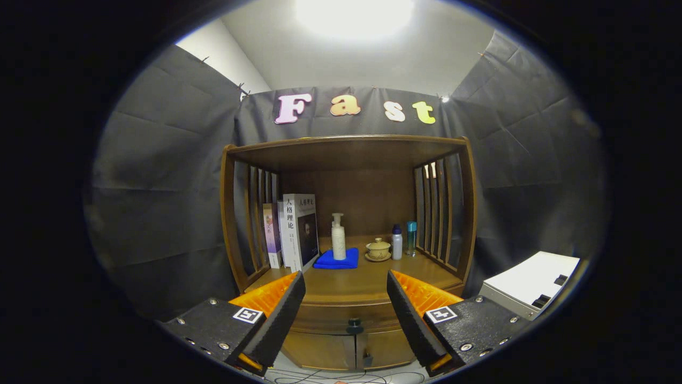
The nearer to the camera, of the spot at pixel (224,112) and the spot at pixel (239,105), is the spot at pixel (224,112).
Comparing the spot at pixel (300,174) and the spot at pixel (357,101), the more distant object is the spot at pixel (357,101).
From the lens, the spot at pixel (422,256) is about 20.6 in away.
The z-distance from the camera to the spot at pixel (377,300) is 12.0 in.
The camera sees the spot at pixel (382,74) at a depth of 74.3 in.
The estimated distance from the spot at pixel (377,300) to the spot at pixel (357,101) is 58.2 in.
